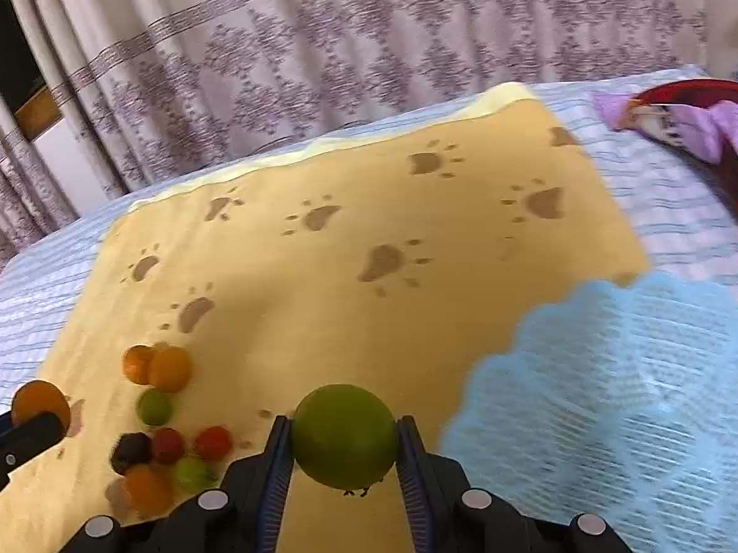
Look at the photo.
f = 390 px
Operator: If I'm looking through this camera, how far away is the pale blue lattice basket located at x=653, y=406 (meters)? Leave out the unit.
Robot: 0.163
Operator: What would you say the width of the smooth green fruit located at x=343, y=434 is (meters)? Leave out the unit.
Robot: 0.031
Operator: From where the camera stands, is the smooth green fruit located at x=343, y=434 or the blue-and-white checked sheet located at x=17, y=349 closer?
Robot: smooth green fruit
